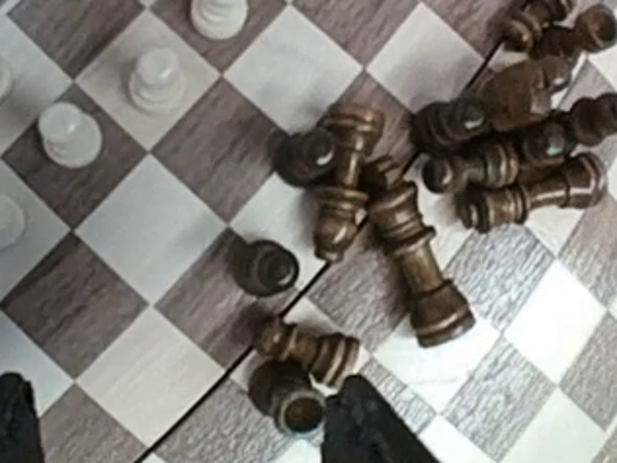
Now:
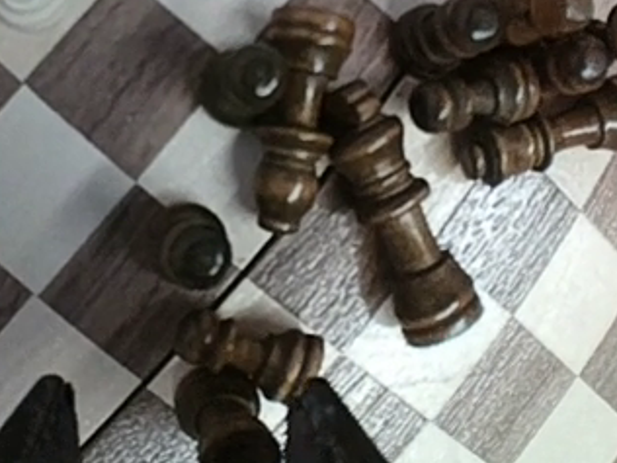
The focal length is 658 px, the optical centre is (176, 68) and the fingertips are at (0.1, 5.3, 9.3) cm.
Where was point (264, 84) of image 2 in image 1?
[323, 156]
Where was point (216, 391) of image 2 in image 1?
[282, 374]
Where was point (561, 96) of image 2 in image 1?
[536, 168]
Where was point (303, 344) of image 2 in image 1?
[344, 343]
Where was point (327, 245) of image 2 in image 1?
[362, 273]
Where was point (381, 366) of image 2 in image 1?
[401, 367]
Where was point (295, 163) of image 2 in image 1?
[341, 212]
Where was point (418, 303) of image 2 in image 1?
[427, 315]
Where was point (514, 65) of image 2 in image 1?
[499, 146]
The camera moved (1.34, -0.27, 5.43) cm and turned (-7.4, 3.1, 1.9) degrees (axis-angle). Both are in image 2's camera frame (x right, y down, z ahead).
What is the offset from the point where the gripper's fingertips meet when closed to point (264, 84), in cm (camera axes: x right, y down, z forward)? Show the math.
In image 1: (323, 156)
Lens distortion: too large to triangulate
Depth by eye ≈ 10.7 cm
Right of the camera = (x - centre x) * depth / focal length = (264 - 176) * 10.7 / 658 = 1.4 cm
Down from the camera = (y - centre y) * depth / focal length = (84 - 68) * 10.7 / 658 = 0.3 cm
Offset = (right, down, depth) - fingertips = (1.4, 0.3, 10.7) - (0.1, 5.3, 9.3) = (1.3, -5.0, 1.4) cm
Between the fingers? no
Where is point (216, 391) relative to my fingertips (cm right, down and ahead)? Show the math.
In image 1: (282, 374)
Lens distortion: noticeable, but triangulation still works here
Without the rotation = (282, 374) rotated by (7.4, -3.1, -1.9) degrees = (250, 271)
Shift in y = 271 - 391 = -120 px
Pixels from centre = 271 - 68 = 203 px
Depth = (focal length * move down - pixels from centre * move ahead) / shift = (658 * (-0.27) - 203 * 5.43) / (-120) = (-177.66 - 1102.29) / (-120) = -1279.95 / (-120) = 10.7 cm
Right of the camera ≈ 0.7 cm
Down from the camera ≈ 5.7 cm
Offset = (right, down, depth) - fingertips = (0.7, 5.7, 10.7) - (0.1, 5.3, 9.3) = (0.6, 0.4, 1.4) cm
Between the fingers? maybe
